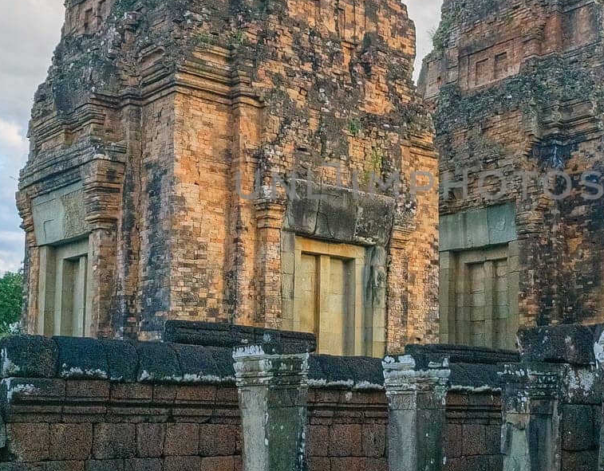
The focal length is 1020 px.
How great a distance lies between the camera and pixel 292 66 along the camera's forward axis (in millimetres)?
15186

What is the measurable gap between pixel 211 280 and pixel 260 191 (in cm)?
141

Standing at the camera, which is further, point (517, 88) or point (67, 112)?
point (517, 88)

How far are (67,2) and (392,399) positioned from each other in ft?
36.2

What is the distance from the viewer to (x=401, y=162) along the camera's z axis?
1629 centimetres

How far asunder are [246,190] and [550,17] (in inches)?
347

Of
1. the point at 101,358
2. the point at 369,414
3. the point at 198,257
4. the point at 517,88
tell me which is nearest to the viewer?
the point at 101,358

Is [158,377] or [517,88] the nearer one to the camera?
[158,377]

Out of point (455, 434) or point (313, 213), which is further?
point (313, 213)

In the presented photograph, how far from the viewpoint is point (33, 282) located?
55.0 ft

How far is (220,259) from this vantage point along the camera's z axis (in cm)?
1438

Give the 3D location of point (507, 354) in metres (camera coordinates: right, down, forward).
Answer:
(3.12, 1.81, 15.33)

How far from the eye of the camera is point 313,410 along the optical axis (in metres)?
10.7

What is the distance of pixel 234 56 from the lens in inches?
581

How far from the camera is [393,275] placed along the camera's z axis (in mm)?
15949

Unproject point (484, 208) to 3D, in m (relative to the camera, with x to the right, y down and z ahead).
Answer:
(3.61, -0.53, 19.86)

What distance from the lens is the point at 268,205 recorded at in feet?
47.1

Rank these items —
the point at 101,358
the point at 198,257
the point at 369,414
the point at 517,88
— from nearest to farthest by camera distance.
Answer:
the point at 101,358 → the point at 369,414 → the point at 198,257 → the point at 517,88

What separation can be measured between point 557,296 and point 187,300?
7597mm

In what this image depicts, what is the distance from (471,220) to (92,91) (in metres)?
8.38

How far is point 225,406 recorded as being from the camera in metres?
9.94

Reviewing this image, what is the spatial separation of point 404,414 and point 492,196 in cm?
1118

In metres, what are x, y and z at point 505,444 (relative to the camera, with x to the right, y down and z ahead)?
(1.95, 2.00, 9.69)
